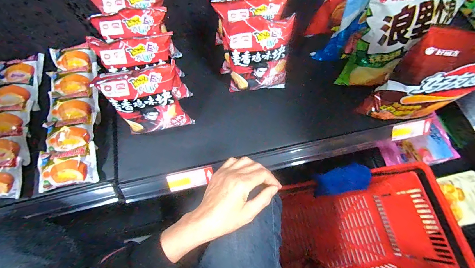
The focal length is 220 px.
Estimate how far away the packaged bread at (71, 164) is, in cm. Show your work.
Edges: (38, 172), (96, 161)
True span: about 11.2 cm
Span in pixels = sqrt((96 - 38)^2 + (172 - 161)^2) = 59 px
Distance from the camera = focal length * true span / span in pixels = 220 * 11.2 / 59 = 41.8 cm
